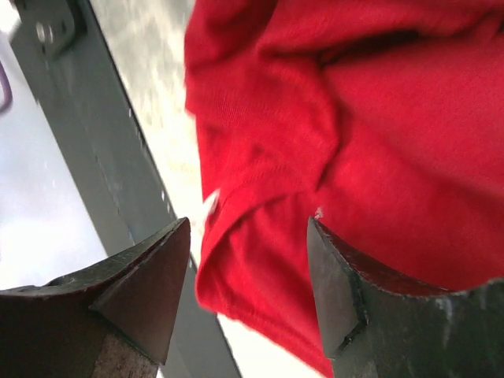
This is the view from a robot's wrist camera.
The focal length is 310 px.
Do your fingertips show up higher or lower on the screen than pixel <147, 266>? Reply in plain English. The fingertips are higher in the photo.
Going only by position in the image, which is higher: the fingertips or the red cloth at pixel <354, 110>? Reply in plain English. In the image, the red cloth at pixel <354, 110> appears higher than the fingertips.
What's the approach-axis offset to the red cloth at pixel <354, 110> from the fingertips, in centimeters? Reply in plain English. In the gripper's forward direction, the gap from the tips to the red cloth at pixel <354, 110> measures 4.2 centimeters.
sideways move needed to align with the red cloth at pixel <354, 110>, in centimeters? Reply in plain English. The side offset from the fingertips to the red cloth at pixel <354, 110> works out to 5.1 centimeters right.
